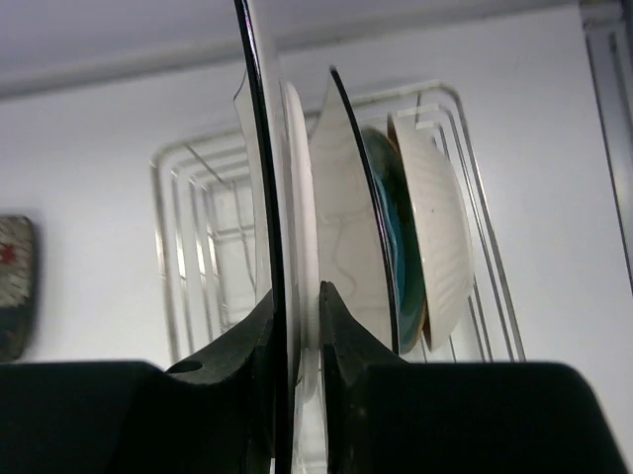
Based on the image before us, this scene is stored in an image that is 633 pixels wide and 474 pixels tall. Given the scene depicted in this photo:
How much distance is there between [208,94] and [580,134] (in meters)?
0.459

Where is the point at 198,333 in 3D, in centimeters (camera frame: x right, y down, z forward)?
(-14.7, 11.5, 47.9)

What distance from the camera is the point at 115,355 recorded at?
0.492 meters

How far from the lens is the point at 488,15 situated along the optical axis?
476mm

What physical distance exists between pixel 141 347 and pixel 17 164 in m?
0.330

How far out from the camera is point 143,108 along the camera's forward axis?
1.756ft

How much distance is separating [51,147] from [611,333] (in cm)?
73.9

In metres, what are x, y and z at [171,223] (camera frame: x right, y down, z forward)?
(-0.190, -0.021, 0.505)

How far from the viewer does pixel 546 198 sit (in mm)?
435

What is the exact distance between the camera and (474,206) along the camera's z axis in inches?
17.61

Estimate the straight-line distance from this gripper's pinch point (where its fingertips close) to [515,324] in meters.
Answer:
0.358

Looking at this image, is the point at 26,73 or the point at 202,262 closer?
the point at 202,262

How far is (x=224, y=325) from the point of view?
0.475 metres

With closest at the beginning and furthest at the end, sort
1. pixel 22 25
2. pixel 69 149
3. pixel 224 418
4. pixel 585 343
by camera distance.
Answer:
pixel 224 418 < pixel 585 343 < pixel 22 25 < pixel 69 149

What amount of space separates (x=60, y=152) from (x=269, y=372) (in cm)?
60.0

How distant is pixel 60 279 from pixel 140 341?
14.5 cm

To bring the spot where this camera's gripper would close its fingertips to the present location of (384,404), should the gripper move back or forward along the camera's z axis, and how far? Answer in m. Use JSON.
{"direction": "back", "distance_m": 0.116}

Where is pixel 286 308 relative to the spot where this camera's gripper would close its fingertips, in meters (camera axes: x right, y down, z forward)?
(-0.004, 0.001, -0.035)

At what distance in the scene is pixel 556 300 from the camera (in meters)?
0.419

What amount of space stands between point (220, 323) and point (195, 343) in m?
0.040

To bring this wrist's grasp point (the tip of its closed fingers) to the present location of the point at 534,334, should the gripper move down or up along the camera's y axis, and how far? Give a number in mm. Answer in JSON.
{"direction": "down", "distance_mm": 83}

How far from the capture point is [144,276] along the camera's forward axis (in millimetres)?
500

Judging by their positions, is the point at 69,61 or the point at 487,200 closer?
the point at 487,200

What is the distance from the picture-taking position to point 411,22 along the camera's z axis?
0.493 m

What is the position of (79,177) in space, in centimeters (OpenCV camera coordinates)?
(-33.0, -8.7, 53.6)

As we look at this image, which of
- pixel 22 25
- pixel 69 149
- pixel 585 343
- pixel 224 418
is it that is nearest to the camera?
pixel 224 418
